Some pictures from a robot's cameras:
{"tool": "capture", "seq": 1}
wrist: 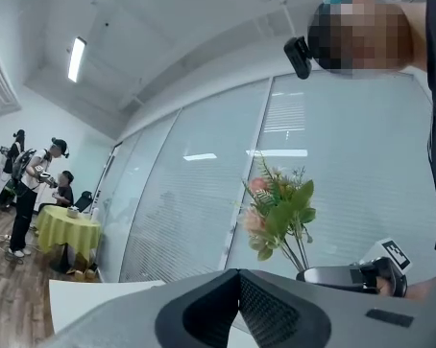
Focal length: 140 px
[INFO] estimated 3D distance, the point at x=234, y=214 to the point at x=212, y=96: 119.9 cm
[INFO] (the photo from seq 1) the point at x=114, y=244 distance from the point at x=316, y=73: 239.7 cm
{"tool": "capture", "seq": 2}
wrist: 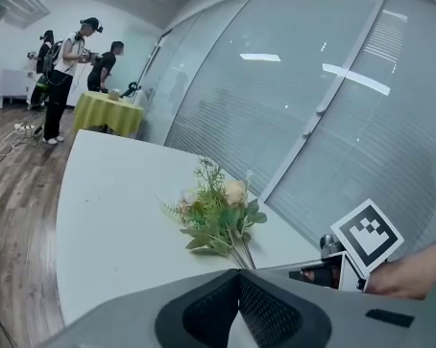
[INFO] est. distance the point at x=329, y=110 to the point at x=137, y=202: 66.3 cm
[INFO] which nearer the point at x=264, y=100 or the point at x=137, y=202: The point at x=137, y=202
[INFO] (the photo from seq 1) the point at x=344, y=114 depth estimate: 57.7 cm
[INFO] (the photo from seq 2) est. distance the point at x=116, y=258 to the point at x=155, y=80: 243.8 cm
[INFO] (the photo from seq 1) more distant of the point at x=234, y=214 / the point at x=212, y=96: The point at x=212, y=96
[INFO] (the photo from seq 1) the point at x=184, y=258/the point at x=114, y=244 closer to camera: The point at x=184, y=258
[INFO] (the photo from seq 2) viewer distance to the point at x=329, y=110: 44.8 cm
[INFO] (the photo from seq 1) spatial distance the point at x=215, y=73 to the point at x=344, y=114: 155.1 cm
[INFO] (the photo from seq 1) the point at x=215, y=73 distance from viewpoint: 164.4 cm
